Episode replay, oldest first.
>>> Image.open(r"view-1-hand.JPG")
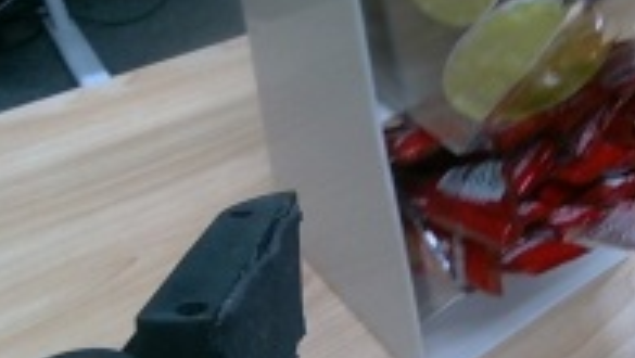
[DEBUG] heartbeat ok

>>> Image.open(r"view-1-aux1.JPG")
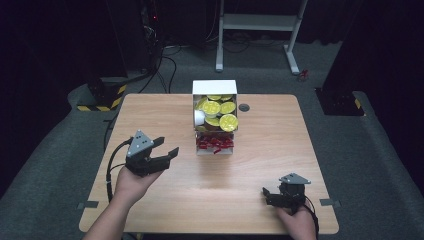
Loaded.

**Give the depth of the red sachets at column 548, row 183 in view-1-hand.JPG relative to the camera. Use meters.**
Maybe 0.257 m.

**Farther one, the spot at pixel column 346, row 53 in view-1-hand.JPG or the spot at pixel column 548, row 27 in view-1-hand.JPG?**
The spot at pixel column 346, row 53 in view-1-hand.JPG.

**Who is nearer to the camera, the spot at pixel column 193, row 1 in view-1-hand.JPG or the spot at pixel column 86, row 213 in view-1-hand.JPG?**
That would be the spot at pixel column 86, row 213 in view-1-hand.JPG.

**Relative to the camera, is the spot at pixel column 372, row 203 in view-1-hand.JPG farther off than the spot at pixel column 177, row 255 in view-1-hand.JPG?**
no

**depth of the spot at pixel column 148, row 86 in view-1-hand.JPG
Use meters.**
The camera is 0.502 m from the spot at pixel column 148, row 86 in view-1-hand.JPG.

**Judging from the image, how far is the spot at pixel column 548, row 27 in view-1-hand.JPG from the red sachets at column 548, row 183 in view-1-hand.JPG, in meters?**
~0.105 m

